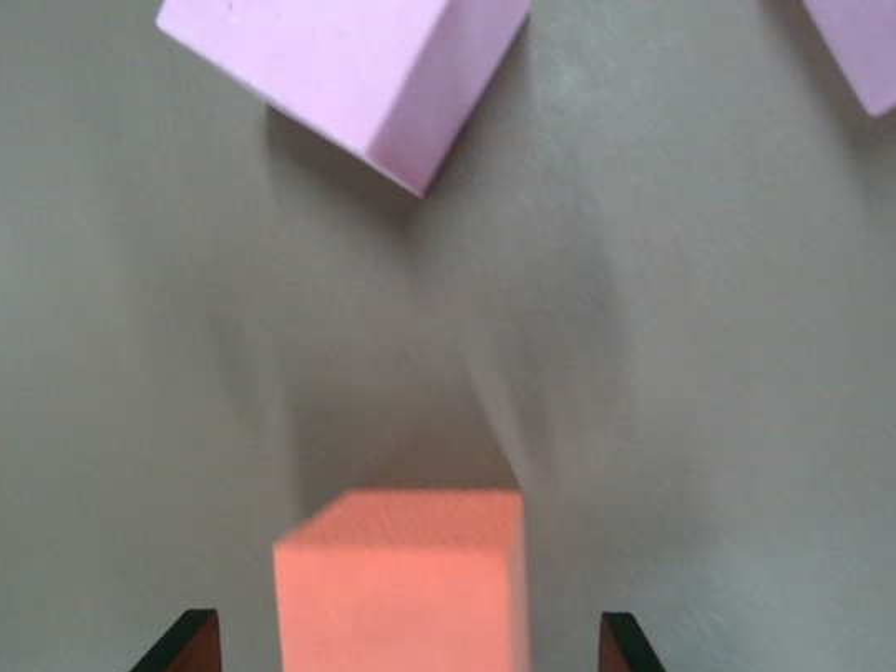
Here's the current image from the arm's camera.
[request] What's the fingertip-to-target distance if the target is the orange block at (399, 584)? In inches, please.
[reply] 0.8
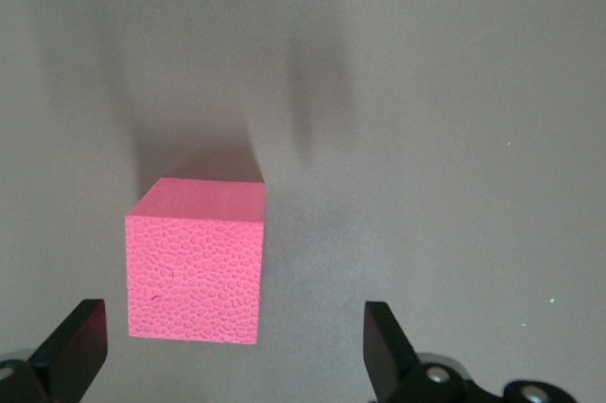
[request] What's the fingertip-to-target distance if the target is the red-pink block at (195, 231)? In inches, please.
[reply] 1.8
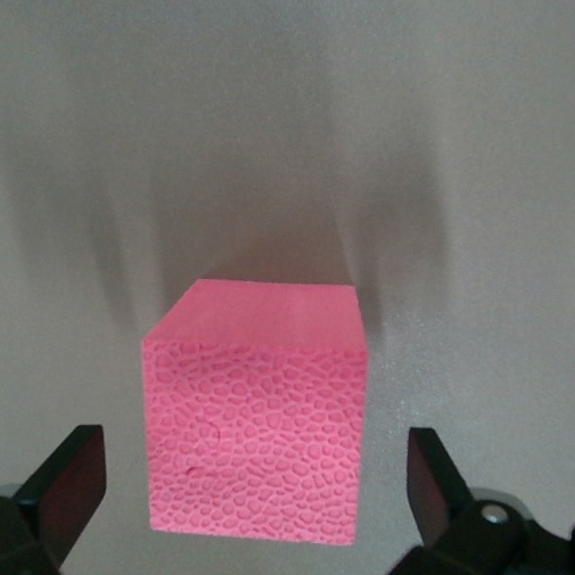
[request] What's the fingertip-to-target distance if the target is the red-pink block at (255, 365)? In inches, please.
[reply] 1.8
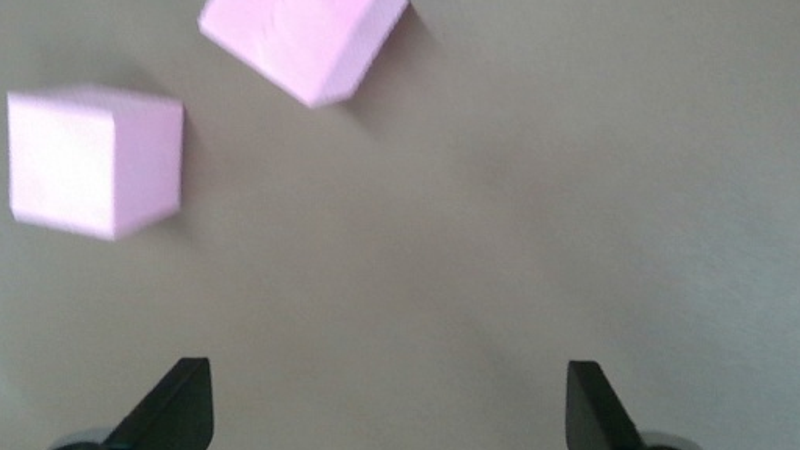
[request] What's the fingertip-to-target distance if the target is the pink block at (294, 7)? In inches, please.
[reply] 6.7
